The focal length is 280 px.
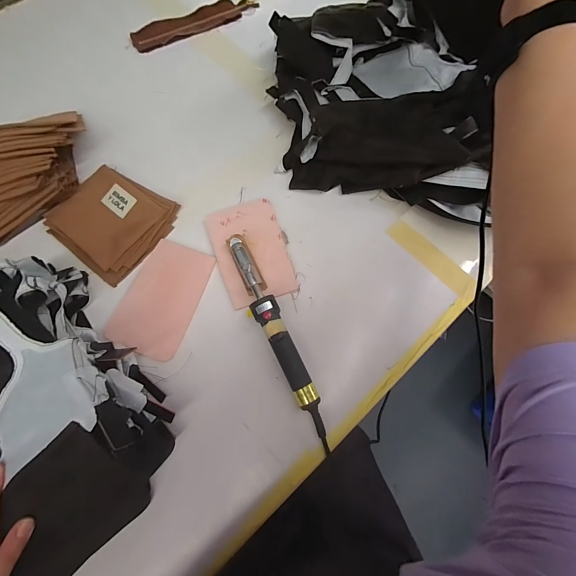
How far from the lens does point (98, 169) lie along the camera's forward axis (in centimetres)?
52.1

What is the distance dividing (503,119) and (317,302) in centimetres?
29.7

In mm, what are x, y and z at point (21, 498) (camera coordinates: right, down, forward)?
(-299, 236, 319)

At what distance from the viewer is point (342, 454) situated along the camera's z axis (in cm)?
57.8

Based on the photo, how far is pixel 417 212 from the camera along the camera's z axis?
1.608ft

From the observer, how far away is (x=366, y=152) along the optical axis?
0.439m

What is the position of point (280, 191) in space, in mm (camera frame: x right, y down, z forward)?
(-14, -173, 510)

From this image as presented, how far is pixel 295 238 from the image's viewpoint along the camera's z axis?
1.566 feet

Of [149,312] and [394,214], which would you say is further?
[394,214]

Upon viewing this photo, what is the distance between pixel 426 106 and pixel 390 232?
0.204m

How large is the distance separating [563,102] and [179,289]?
18.42 inches

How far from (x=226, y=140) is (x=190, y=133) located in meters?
0.073

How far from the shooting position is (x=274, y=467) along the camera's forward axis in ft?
1.221

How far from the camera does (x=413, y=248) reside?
1.543 feet

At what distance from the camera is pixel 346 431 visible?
392 millimetres

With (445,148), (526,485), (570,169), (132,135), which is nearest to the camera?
(526,485)

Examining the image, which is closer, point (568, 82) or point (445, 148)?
point (568, 82)

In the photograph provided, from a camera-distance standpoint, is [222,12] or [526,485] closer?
[526,485]

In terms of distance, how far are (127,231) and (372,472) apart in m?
0.648

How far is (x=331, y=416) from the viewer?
392 mm

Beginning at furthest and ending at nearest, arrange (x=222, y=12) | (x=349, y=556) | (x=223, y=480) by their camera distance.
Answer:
1. (x=222, y=12)
2. (x=349, y=556)
3. (x=223, y=480)

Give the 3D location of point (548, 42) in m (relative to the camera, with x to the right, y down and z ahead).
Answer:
(0.202, -0.190, 0.221)

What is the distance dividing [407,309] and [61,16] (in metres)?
1.211
